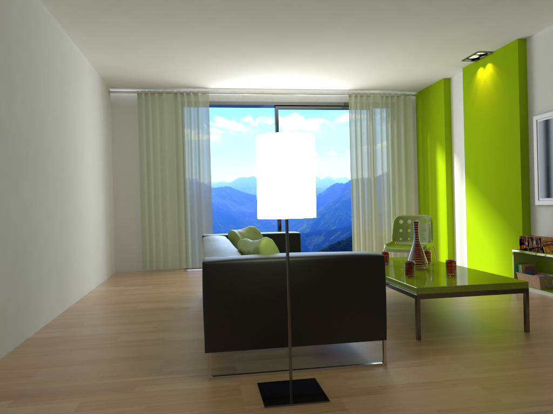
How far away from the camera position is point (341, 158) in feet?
44.0

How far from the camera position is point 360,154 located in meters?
7.31

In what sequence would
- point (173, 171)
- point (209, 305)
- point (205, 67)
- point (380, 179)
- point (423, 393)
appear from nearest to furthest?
1. point (423, 393)
2. point (209, 305)
3. point (205, 67)
4. point (173, 171)
5. point (380, 179)

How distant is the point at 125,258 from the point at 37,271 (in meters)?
3.29

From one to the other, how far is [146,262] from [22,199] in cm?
355

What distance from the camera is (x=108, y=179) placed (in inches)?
259

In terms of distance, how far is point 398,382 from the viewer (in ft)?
7.92

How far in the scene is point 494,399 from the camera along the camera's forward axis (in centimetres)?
218

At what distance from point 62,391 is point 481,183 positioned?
5138 millimetres

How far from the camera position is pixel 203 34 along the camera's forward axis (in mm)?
4772

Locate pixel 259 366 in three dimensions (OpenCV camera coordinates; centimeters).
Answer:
(-10, 90, 270)

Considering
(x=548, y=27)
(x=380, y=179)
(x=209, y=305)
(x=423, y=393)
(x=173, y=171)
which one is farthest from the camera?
(x=380, y=179)

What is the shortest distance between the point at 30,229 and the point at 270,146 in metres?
2.29

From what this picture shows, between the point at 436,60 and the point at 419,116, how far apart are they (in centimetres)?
171

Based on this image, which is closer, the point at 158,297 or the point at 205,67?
the point at 158,297

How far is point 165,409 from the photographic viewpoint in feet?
7.10

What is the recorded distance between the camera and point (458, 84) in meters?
6.54

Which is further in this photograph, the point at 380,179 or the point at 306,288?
the point at 380,179

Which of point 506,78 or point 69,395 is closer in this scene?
point 69,395

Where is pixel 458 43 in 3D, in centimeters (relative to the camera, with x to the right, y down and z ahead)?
(201, -180, 527)

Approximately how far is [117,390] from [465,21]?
438cm

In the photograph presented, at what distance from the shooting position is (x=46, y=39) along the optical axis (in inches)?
158

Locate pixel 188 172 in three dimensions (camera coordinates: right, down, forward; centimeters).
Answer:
(-127, -51, 695)
